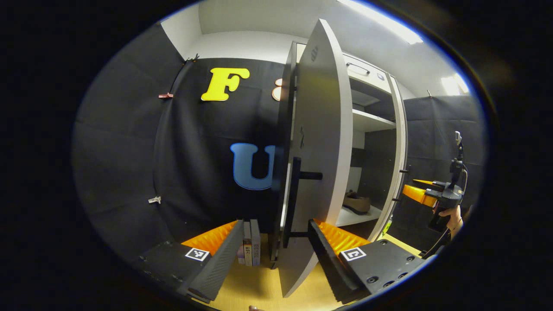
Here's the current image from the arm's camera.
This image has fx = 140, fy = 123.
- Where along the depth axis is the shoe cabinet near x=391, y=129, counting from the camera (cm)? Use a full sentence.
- The camera is separated from the shoe cabinet near x=391, y=129 by 46.6 centimeters.
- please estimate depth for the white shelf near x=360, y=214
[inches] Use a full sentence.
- Seen from the camera, the white shelf near x=360, y=214 lies at a depth of 17.8 inches.
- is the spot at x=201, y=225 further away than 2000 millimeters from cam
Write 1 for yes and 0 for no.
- 0
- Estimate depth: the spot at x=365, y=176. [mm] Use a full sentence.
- Measured from the camera, the spot at x=365, y=176 is 641 millimeters away.
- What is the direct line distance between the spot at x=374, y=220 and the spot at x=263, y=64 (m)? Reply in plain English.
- Straight-line distance, the spot at x=374, y=220 to the spot at x=263, y=64: 1.367 meters.
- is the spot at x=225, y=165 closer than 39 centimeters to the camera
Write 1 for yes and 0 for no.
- 0
